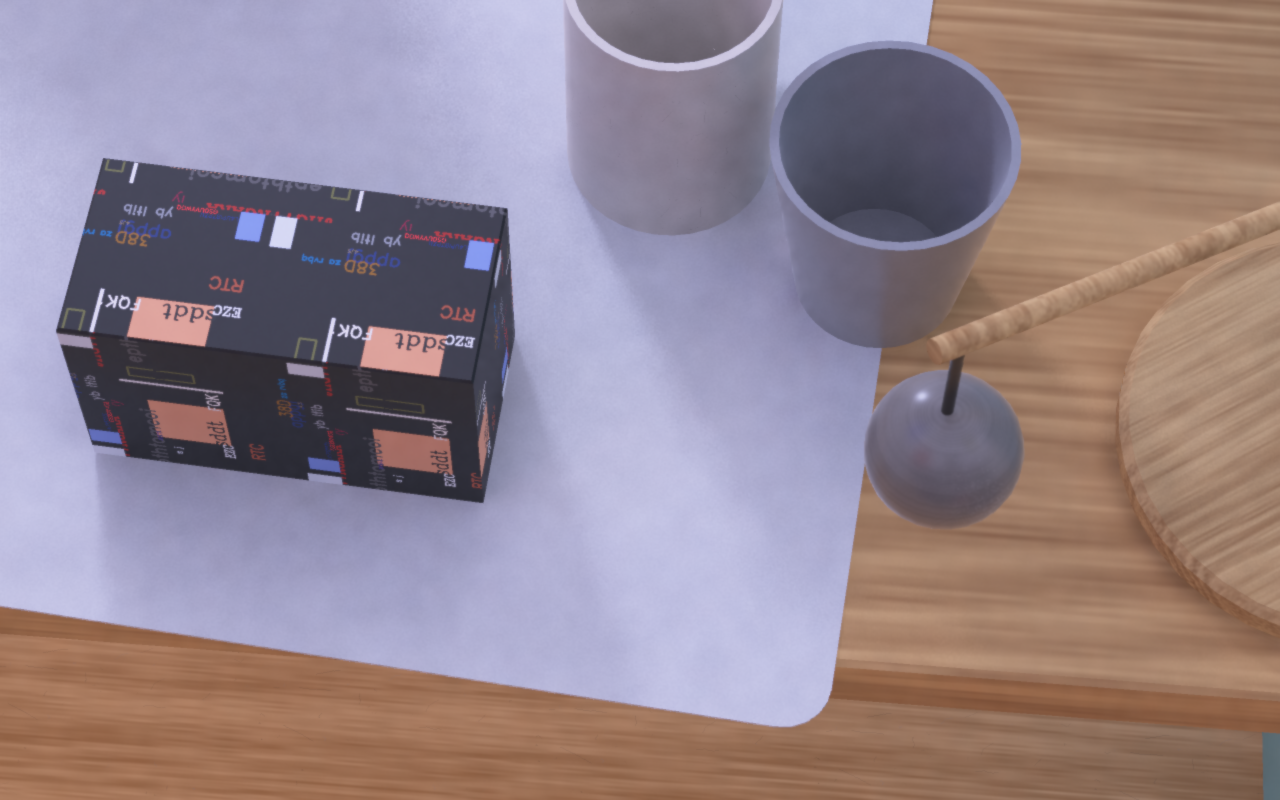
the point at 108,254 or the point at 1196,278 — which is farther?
the point at 1196,278

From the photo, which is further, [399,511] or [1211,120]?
[1211,120]

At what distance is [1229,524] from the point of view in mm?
966

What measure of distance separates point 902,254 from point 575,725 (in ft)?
3.071

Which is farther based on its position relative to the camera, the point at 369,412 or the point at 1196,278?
the point at 1196,278

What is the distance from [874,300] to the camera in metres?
0.974

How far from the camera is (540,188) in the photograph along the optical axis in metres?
1.042

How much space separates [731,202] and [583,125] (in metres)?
0.060

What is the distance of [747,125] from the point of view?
0.993 meters

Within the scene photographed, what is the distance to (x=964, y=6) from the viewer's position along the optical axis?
108.1cm

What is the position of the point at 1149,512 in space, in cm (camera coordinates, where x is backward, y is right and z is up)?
(-97.1, 16.2, -3.6)

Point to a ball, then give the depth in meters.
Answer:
(943,451), 0.793 meters

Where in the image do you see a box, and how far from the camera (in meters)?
(291, 329), 0.921 meters

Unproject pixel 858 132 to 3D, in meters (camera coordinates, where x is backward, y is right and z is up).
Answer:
(-1.002, 0.072, 0.088)

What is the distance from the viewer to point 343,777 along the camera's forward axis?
1.818m

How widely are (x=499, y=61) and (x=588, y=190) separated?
0.067 m

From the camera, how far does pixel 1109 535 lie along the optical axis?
98.0 centimetres

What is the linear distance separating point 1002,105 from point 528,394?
18.1 centimetres

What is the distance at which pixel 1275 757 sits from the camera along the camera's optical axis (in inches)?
70.30
